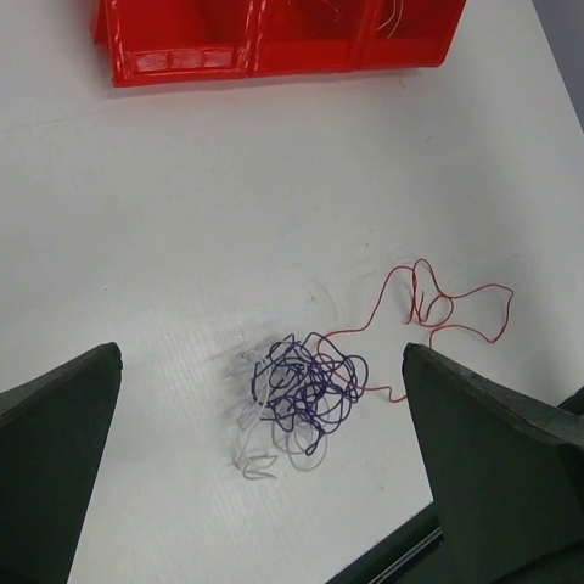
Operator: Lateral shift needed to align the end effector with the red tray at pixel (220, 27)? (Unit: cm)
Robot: 3.9 cm to the left.
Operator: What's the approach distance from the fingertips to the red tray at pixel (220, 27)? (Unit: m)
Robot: 0.371 m.
